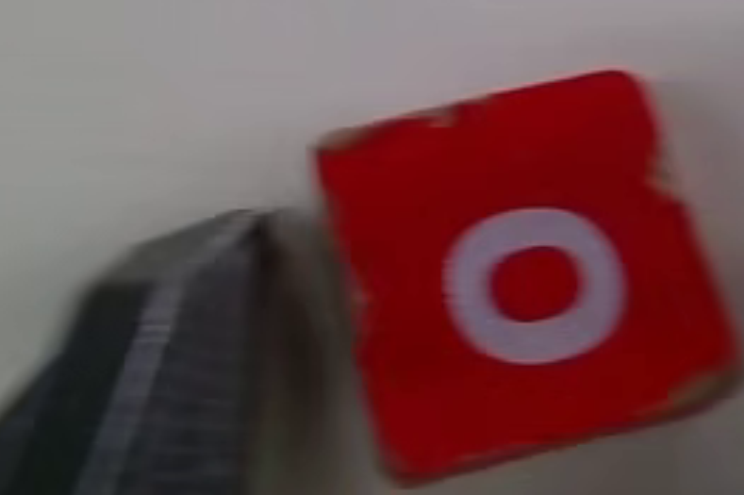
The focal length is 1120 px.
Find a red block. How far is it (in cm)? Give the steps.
Position in the image: (533, 292)
Endpoints: (483, 99), (570, 441)
Span in the image = sqrt((570 - 483)**2 + (441 - 99)**2) = 353 px
Physical span ~ 3.2 cm
Distance from the camera = focal length * physical span / span in the image = 1120 * 3.2 / 353 = 10.2 cm
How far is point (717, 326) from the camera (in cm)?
9.7
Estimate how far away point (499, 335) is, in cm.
9.7
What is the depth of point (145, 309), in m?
0.07
